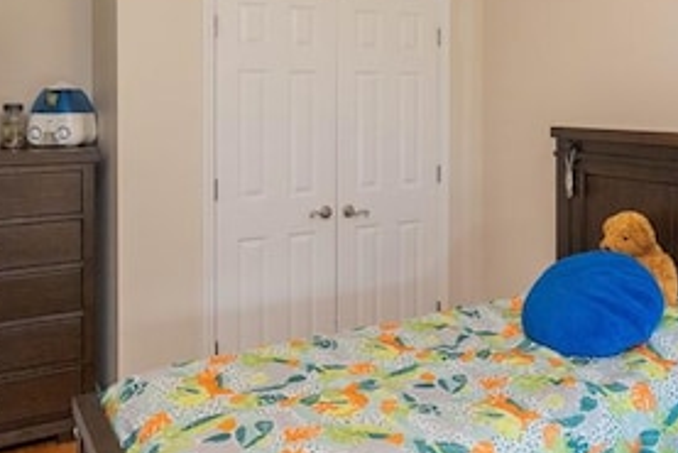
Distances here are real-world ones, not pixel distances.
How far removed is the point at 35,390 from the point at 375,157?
178 centimetres

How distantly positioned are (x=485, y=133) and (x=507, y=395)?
7.10 feet

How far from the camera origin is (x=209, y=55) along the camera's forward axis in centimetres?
341

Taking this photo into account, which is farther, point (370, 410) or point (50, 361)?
point (50, 361)

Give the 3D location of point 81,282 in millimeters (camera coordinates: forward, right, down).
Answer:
(3444, -1057, 217)

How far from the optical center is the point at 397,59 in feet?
12.5

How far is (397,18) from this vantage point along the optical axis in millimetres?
3781

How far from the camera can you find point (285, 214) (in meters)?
3.67

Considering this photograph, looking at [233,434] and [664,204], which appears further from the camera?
[664,204]

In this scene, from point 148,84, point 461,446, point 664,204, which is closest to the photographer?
point 461,446

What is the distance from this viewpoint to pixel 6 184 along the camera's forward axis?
328 centimetres

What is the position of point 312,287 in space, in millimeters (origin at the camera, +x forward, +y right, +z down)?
(3781, -110, 283)

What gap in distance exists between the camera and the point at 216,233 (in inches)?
139

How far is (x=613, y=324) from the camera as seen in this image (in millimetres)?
2301

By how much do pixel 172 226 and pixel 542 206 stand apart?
1.72 meters

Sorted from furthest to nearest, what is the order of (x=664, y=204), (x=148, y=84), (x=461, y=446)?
(x=148, y=84), (x=664, y=204), (x=461, y=446)

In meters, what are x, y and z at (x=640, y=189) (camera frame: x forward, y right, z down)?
(2.85, 1.19, -0.14)

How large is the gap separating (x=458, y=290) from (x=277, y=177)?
123cm

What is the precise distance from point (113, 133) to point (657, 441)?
2.43 meters

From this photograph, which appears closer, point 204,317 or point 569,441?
point 569,441

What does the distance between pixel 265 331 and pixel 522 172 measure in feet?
4.83

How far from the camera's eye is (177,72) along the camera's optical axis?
3363 millimetres

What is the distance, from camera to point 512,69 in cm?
376
